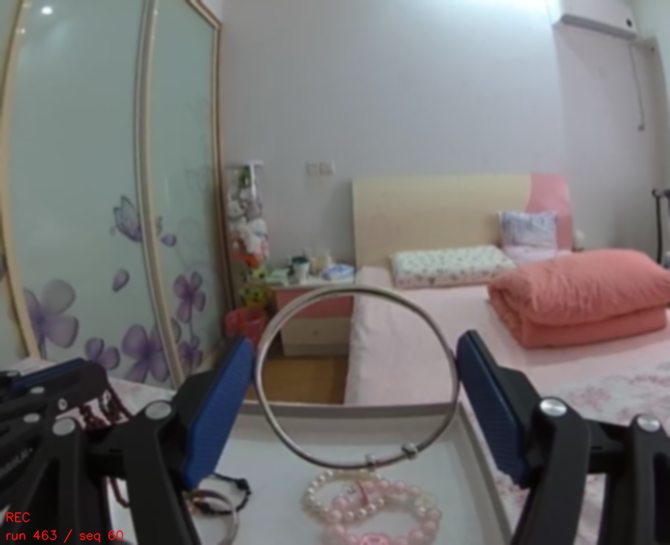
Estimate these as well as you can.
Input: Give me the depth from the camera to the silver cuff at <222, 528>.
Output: It's 0.22 m away.
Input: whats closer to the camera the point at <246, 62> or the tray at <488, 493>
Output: That would be the tray at <488, 493>.
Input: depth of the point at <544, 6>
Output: I'd say 1.72 m.
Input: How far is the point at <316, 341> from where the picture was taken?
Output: 2.04 m.
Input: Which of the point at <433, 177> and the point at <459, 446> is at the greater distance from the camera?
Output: I'd go with the point at <433, 177>.
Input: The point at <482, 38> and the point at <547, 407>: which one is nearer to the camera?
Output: The point at <547, 407>, I think.
